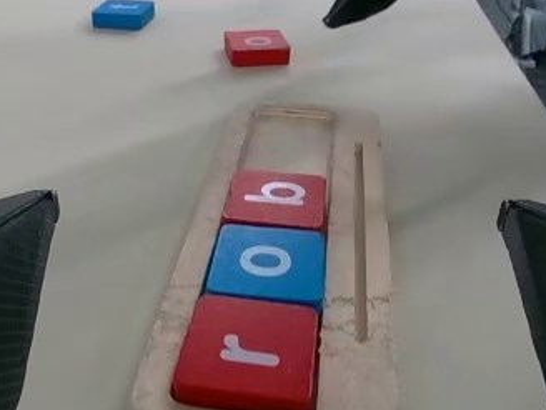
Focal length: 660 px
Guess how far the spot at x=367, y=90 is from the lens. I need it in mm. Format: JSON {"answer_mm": 308}
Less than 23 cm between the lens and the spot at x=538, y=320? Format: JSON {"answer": true}
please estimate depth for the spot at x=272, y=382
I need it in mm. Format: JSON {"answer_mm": 148}
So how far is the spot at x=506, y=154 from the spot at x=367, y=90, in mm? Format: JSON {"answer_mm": 70}
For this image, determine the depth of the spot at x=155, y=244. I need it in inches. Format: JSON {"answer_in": 8.3}
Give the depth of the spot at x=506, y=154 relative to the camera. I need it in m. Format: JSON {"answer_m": 0.276}
